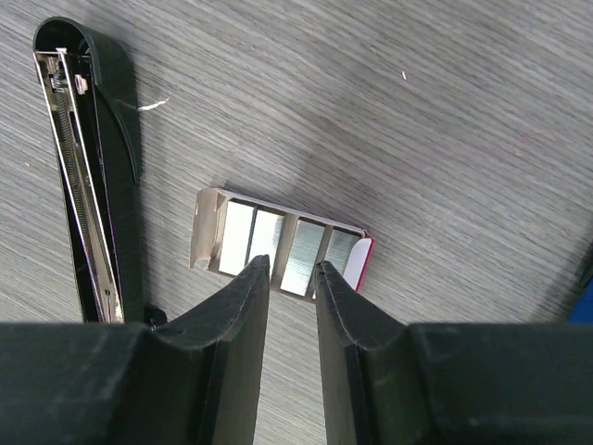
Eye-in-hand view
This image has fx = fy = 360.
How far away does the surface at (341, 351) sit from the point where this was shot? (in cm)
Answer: 6.1 centimetres.
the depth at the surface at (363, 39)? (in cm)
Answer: 13.6 centimetres.
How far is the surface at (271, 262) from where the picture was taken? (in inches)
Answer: 6.5 inches.
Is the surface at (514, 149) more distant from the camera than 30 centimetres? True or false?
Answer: False.
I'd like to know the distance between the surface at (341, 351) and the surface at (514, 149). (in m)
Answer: 0.120 metres.
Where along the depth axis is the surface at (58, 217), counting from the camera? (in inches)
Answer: 7.5 inches.
